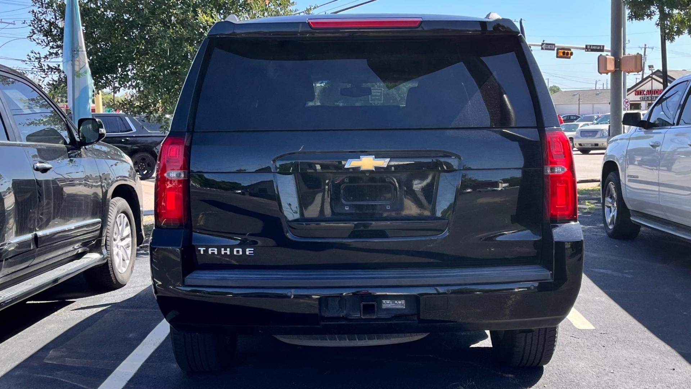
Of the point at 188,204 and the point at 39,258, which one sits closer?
the point at 188,204

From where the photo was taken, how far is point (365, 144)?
312cm

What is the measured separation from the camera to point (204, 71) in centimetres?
327

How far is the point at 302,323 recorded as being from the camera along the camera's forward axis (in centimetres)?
315

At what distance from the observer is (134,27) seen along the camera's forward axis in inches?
313

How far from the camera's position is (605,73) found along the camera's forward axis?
13.2 metres

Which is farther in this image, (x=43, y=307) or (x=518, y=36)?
(x=43, y=307)

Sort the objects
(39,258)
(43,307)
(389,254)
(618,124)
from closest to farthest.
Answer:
(389,254) → (39,258) → (43,307) → (618,124)

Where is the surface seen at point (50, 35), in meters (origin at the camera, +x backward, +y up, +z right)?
(-8.79, 2.09, -3.88)

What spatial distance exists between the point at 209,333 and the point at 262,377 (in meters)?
0.75

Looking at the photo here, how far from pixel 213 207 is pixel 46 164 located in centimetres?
221

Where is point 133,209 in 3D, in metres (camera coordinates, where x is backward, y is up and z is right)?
(-6.62, -0.15, -2.10)

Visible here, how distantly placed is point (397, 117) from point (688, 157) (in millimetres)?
3826

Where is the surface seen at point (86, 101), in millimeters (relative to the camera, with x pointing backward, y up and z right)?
(-8102, 1128, -3144)

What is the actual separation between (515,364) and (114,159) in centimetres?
411

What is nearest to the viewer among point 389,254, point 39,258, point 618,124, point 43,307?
point 389,254

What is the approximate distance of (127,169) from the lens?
252 inches

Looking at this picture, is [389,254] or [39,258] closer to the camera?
[389,254]

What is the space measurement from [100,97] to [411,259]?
29.4 m

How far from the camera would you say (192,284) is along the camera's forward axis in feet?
10.3

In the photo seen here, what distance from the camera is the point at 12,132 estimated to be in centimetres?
457

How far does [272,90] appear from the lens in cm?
325

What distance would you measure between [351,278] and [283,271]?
324 mm
